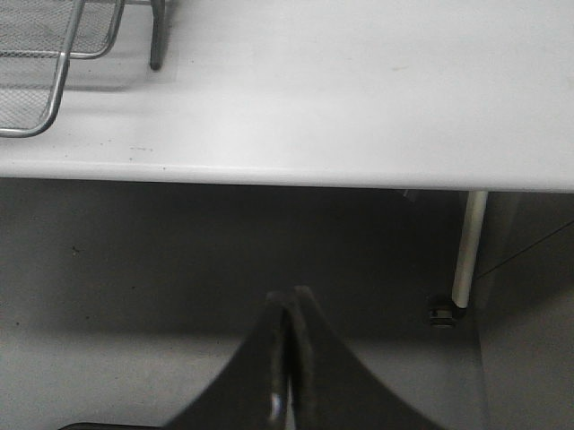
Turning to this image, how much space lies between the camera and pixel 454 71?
0.447 metres

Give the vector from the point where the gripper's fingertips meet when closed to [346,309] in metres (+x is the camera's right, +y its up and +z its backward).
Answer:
(0.155, -0.233, -0.999)

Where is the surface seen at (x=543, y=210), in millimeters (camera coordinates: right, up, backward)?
(399, -8, -685)

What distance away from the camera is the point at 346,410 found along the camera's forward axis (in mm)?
63

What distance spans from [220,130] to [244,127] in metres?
0.023

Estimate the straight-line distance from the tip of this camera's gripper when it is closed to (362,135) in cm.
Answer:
32.2

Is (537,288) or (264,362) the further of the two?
(537,288)

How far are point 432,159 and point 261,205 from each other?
83.8 cm

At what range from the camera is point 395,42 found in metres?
0.461

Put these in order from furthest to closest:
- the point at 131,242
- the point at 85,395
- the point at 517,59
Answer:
1. the point at 131,242
2. the point at 85,395
3. the point at 517,59

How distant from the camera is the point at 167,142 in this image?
410 millimetres

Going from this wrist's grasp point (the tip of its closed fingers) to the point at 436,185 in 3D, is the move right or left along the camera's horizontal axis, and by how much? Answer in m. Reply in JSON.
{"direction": "right", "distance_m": 0.135}

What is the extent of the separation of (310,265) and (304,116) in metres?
0.777

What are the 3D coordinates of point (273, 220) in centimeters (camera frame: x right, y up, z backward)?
(-2.8, -4.4, -120.4)

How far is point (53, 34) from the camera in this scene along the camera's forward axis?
452 mm

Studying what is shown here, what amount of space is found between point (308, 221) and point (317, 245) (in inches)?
2.83

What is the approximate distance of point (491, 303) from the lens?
2.944ft

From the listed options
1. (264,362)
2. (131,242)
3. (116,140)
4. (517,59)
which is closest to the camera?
(264,362)

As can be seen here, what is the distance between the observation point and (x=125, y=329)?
1091mm

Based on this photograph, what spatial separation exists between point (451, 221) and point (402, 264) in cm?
18.8

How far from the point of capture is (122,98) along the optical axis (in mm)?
429

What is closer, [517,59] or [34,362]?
[517,59]

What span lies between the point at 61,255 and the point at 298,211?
633mm

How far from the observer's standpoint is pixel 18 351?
1.061 metres

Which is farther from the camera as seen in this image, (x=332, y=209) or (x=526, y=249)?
(x=332, y=209)

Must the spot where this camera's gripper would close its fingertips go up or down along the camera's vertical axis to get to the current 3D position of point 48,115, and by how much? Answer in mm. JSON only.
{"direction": "up", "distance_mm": 98}

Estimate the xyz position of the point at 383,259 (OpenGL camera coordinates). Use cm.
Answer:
(26.2, -14.4, -116.6)
